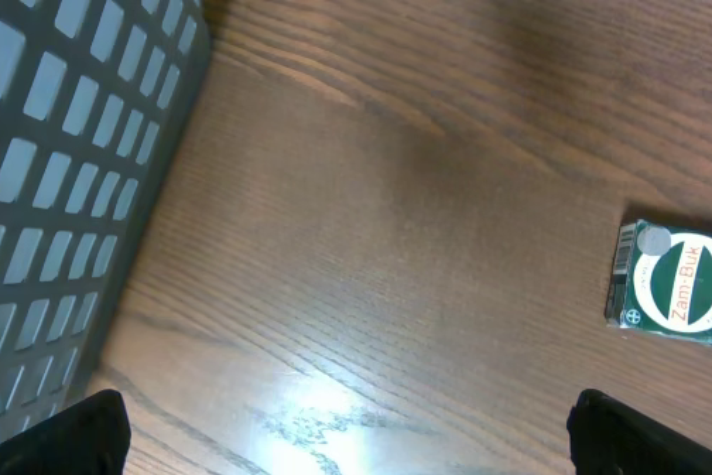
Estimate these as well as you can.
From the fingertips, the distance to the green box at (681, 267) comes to 253 mm.
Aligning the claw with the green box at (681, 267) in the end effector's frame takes 192 mm to the right and 47 mm down.
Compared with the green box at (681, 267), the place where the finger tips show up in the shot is lower.
